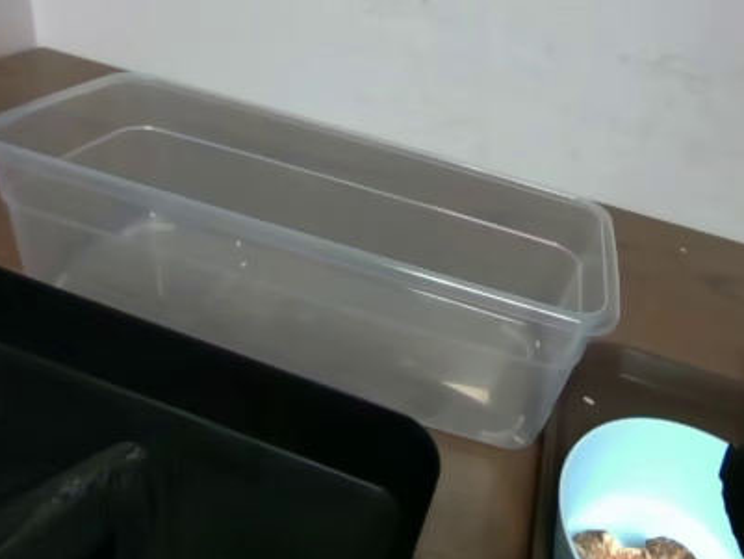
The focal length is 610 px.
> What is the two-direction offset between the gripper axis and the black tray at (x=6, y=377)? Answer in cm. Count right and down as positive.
-20.7, 10.3
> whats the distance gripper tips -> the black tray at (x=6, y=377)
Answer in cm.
28.0
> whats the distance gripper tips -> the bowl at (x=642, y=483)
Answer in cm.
23.3
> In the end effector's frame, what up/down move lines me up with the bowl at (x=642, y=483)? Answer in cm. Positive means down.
15.5
